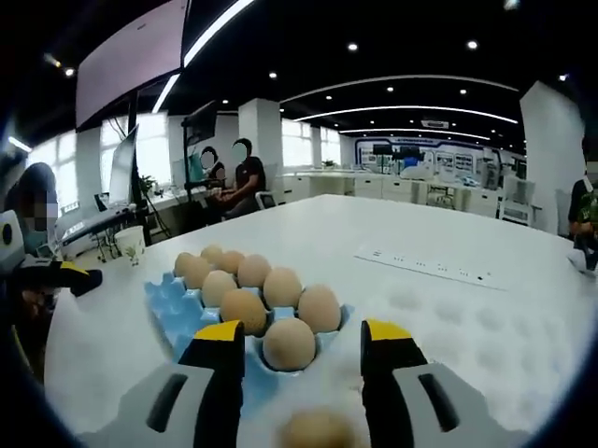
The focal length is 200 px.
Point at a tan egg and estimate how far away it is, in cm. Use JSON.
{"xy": [241, 305], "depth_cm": 14.8}
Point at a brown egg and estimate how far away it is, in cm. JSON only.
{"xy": [283, 287], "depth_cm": 18.6}
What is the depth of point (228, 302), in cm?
15.2
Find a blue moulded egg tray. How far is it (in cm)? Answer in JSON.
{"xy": [179, 312], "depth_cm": 17.0}
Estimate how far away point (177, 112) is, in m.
3.46
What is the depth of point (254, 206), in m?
1.81
